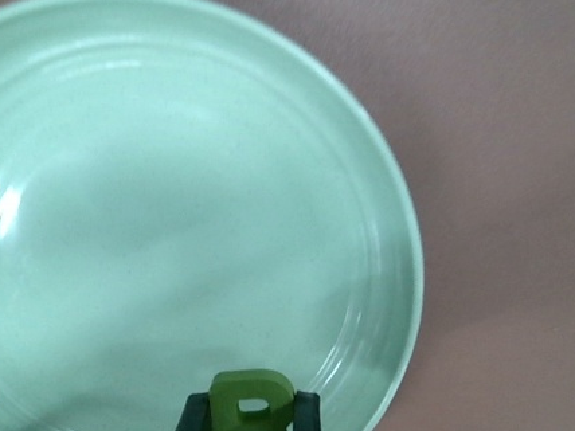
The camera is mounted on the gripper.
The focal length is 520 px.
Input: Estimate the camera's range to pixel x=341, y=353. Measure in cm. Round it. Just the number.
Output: 20
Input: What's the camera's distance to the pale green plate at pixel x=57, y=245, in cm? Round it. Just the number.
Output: 19
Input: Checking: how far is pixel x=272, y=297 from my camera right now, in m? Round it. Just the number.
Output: 0.20
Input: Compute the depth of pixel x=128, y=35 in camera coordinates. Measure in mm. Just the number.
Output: 171
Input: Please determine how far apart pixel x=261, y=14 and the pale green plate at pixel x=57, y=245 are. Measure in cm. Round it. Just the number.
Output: 11
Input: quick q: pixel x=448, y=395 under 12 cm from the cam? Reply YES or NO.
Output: NO
